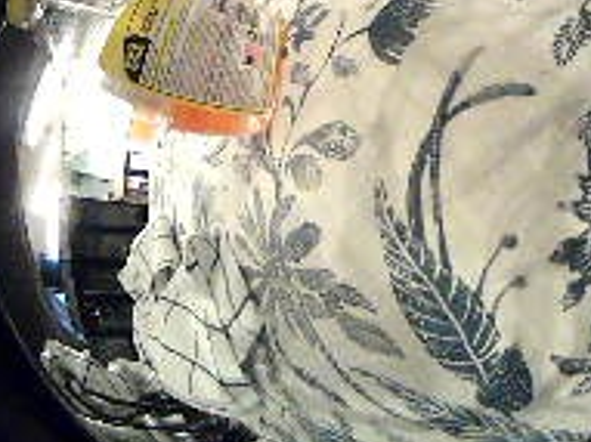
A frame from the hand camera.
the point at x=181, y=177 depth beyond the point at x=456, y=180 (cm)	26.5
camera-to-point at x=239, y=29 distance (cm)	10.7
viewer distance to the point at x=573, y=63 (cm)	2.2
lens-to-point at x=270, y=270 distance (cm)	15.5
